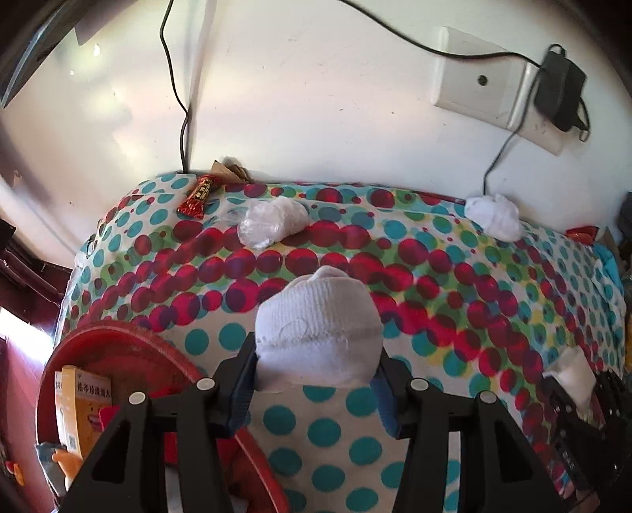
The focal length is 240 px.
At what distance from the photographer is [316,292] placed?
8.9 centimetres

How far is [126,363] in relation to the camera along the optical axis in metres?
0.175

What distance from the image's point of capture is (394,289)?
0.204 metres

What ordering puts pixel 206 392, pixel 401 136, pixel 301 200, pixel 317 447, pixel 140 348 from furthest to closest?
pixel 301 200 > pixel 401 136 > pixel 140 348 > pixel 317 447 > pixel 206 392

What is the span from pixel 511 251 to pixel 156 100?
45.6 cm

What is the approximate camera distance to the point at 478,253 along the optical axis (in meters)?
0.218

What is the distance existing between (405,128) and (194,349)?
28.7 cm

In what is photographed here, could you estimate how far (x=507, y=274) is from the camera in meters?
0.203

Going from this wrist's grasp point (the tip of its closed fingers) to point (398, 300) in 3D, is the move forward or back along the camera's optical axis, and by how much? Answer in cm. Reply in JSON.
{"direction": "forward", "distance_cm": 6.8}

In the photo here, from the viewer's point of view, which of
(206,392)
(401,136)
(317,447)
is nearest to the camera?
(206,392)

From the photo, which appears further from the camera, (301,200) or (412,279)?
(301,200)

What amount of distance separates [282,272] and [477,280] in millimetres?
193

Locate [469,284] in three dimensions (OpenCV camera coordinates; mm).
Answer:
(154, 11, 201)

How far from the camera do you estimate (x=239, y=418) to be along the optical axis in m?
0.069

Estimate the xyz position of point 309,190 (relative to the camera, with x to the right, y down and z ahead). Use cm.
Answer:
(-0.3, -9.6, 26.9)

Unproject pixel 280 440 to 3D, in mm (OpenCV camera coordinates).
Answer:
(-24, 124, 147)

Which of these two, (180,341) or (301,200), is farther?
(301,200)

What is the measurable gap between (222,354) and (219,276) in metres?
0.075

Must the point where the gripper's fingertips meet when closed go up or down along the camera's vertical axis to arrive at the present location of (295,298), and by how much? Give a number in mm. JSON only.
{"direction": "up", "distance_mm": 25}

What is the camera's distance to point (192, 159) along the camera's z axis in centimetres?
26.6

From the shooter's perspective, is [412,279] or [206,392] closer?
[206,392]

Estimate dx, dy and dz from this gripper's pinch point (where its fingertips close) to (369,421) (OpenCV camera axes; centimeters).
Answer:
(4.2, 7.5, 2.1)

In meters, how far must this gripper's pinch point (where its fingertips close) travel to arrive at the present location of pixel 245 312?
0.091

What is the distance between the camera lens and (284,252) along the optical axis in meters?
0.230

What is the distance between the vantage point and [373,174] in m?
0.255

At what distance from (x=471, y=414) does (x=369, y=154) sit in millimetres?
249

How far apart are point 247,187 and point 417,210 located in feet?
0.669
